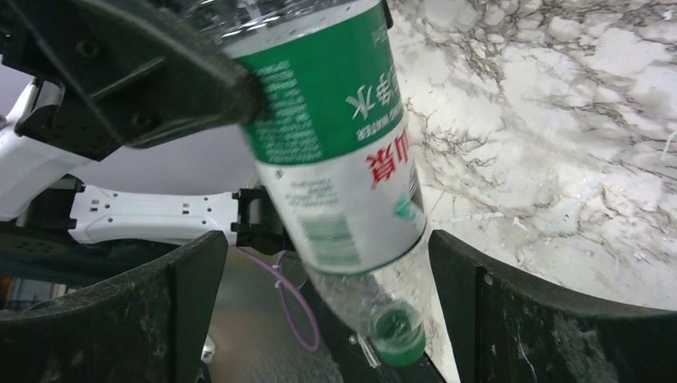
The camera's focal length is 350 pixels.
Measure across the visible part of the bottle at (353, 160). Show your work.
Physical span ≈ 5.4 cm
Edge pixels: (271, 198), (406, 136)
Span in the image = √((406 − 271)² + (198 − 136)²) = 149 px
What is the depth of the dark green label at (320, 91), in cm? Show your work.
Physical span ≈ 3.6 cm
Edge pixels: (300, 38), (345, 153)
Span in the image = √((345 − 300)² + (153 − 38)²) = 123 px
Distance from the camera = focal length × physical span ÷ span in the image = 350 × 3.6 ÷ 123 = 10.2 cm
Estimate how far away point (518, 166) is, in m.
0.37
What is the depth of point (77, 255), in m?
0.73
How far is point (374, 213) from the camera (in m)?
0.12
